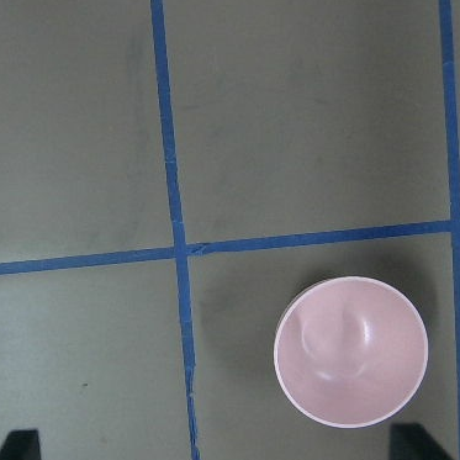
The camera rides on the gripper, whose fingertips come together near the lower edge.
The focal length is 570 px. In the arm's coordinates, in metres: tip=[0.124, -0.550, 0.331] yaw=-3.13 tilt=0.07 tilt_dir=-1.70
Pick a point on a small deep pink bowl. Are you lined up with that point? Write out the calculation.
Small deep pink bowl: at (350, 352)
Spot straight below the gripper: (183, 288)
Gap right in the image ~ 0.142 m
Gap up in the image ~ -0.058 m
Image right, in the arm's axes = (cos(yaw), sin(yaw)) = (cos(-3.13), sin(-3.13)) = (-1.000, -0.012)
Image up, in the arm's axes = (-sin(yaw), cos(yaw)) = (0.012, -1.000)
Move = gap right * image right + gap up * image up = 0.142 * (-1.000, -0.012) + (-0.058) * (0.012, -1.000) = (-0.143, 0.056) m
Target = tip + move = (0.124, -0.550) + (-0.143, 0.056) = (-0.019, -0.494) m
Distance to move = sqrt((-0.143)**2 + 0.056**2) = 0.154 m
Lined up (within 0.02 m)? 0.154 >= 0.02, so no
